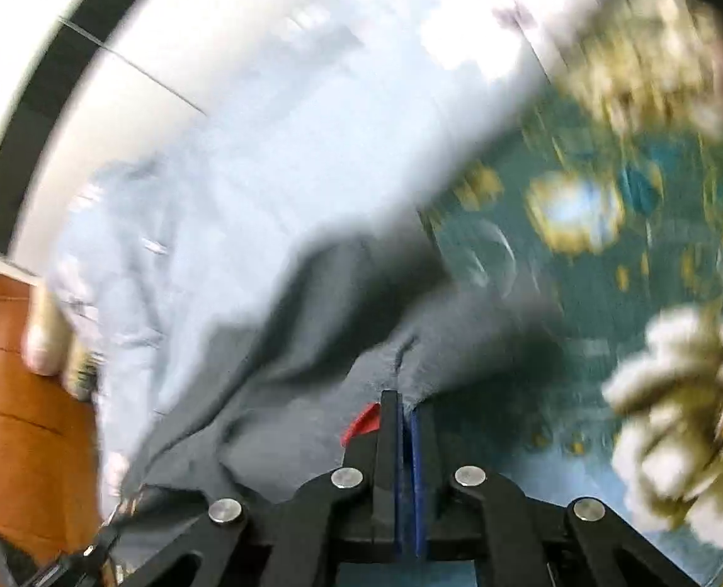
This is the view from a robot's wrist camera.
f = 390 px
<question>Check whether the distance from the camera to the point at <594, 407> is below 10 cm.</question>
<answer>No.</answer>
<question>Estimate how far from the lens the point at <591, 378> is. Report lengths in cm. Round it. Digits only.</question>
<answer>22</answer>
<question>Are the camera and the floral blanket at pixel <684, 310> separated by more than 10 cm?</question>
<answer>Yes.</answer>
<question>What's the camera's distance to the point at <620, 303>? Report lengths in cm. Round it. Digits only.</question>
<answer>22</answer>
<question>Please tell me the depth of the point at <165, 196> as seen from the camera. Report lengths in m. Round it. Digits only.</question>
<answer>0.99</answer>
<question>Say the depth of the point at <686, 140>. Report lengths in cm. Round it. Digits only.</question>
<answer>21</answer>
